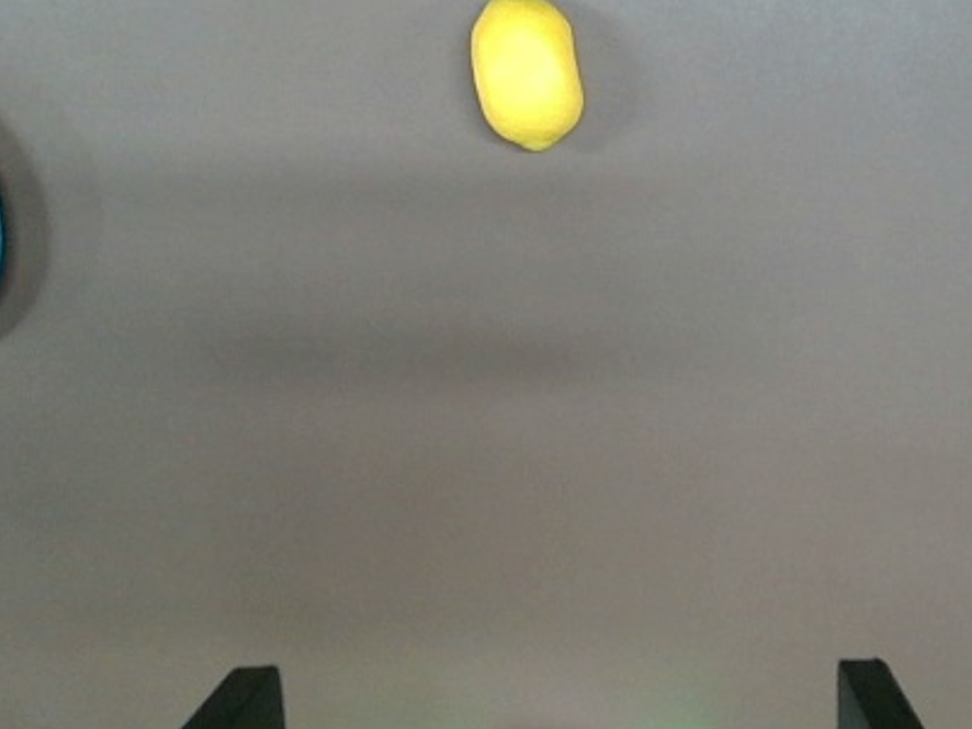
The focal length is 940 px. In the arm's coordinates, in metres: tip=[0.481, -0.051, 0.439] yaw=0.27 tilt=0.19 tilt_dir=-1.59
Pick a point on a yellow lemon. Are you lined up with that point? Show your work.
Yellow lemon: at (518, 47)
Where the gripper would land: (638, 219)
Gap right in the picture ~ -0.060 m
Gap up in the picture ~ 0.104 m
Picture right, in the arm's axes = (cos(yaw), sin(yaw)) = (cos(0.27), sin(0.27)) = (0.964, 0.267)
Picture up, in the arm's axes = (-sin(yaw), cos(yaw)) = (-0.267, 0.964)
Move = gap right * picture right + gap up * picture up = -0.060 * (0.964, 0.267) + 0.104 * (-0.267, 0.964) = (-0.086, 0.084) m
New position = tip + move = (0.481, -0.051) + (-0.086, 0.084) = (0.395, 0.033) m
Length of the move = sqrt((-0.086)**2 + 0.084**2) = 0.120 m
Lined up (within 0.02 m)? 0.120 >= 0.02, so no
